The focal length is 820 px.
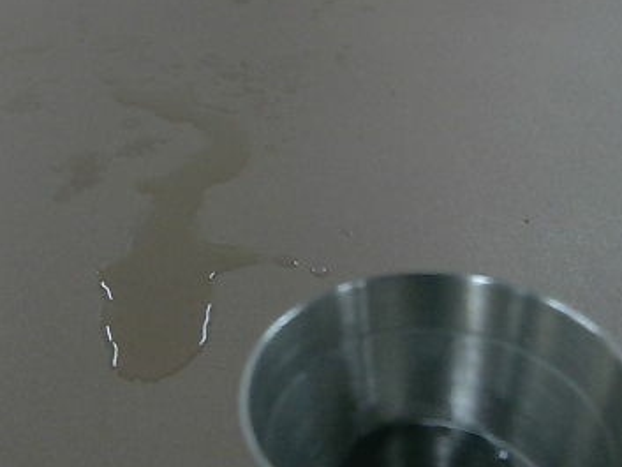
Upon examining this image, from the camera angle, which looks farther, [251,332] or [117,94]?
[117,94]

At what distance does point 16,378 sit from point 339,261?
0.348ft

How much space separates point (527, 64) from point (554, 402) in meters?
0.221

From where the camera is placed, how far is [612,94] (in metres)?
0.377

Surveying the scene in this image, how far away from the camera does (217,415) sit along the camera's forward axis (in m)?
0.234

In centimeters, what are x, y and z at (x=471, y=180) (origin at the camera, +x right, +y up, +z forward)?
(6.3, 2.1, 32.0)

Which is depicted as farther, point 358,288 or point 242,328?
point 242,328

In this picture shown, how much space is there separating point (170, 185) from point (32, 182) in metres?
0.048

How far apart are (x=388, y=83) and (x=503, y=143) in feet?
0.199

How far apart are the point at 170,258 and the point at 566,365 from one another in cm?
13.2

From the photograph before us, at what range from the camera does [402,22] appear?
41.0 cm

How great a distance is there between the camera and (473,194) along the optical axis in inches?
12.34

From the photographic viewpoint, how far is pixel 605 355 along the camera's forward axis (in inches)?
8.29

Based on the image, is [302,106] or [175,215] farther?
[302,106]

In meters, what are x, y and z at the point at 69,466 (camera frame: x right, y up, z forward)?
(-0.062, -0.059, 0.220)

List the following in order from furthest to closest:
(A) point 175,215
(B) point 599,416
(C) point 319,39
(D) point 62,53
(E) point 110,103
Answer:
1. (C) point 319,39
2. (D) point 62,53
3. (E) point 110,103
4. (A) point 175,215
5. (B) point 599,416

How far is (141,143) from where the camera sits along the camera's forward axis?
31.8 centimetres

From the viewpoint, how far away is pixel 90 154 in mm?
311

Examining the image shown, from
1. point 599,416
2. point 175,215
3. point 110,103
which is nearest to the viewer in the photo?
point 599,416

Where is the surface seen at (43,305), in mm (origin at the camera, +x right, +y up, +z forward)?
(-81, -22, 257)

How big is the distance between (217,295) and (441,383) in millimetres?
80

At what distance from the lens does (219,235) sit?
0.286 m

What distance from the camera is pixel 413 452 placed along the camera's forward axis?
0.219 meters
